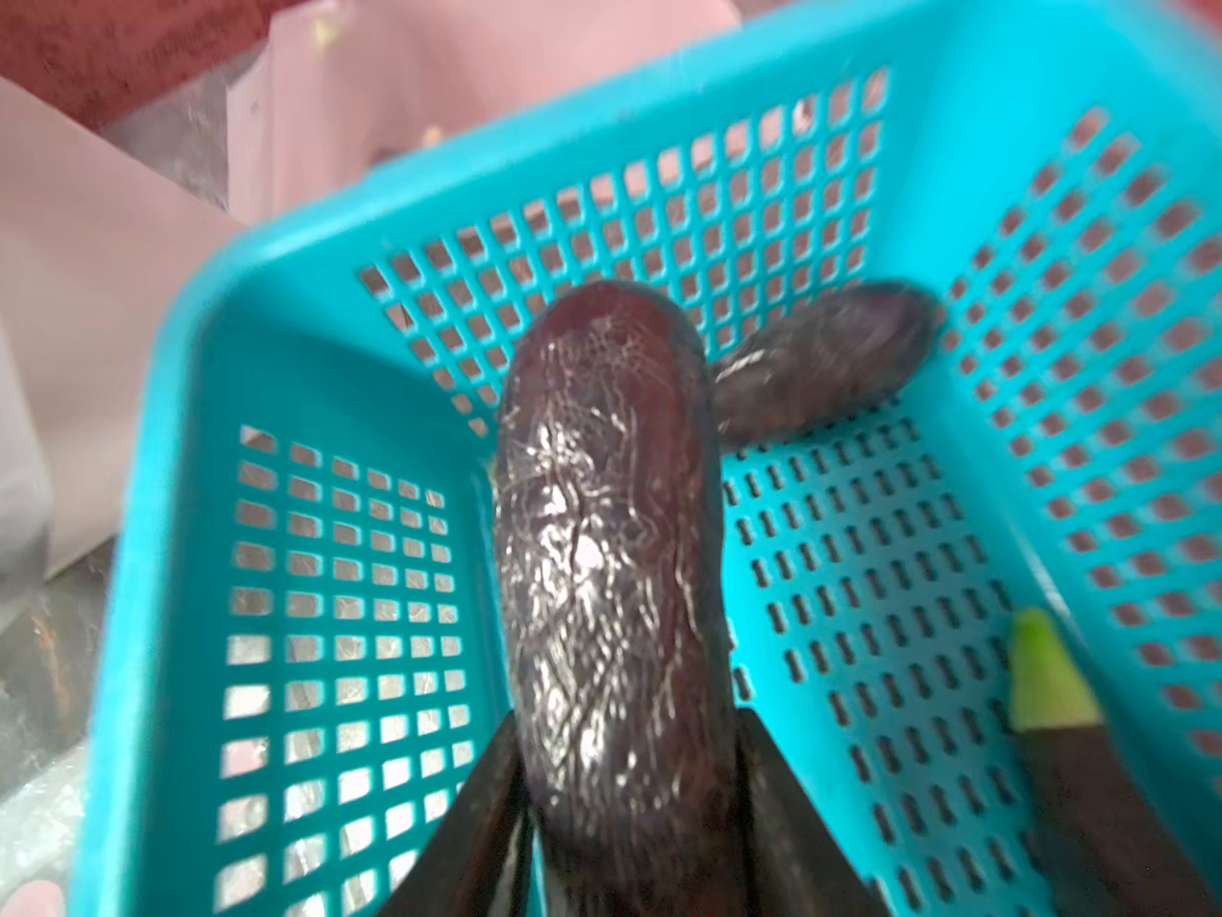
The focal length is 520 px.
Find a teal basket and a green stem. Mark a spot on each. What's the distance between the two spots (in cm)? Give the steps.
Teal basket: pixel (1177, 396), depth ≈ 12.8 cm
Green stem: pixel (1053, 674), depth ≈ 15.3 cm
Offset across the image ≈ 7.6 cm
Depth offset = 15.3 - 12.8 = 2.5 cm
Total distance = √(offset across the image² + depth offset²) = √(7.6² + 2.5²) = 8.0 cm
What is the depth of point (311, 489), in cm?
16.0
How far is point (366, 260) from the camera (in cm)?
15.5
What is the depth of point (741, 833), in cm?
7.6
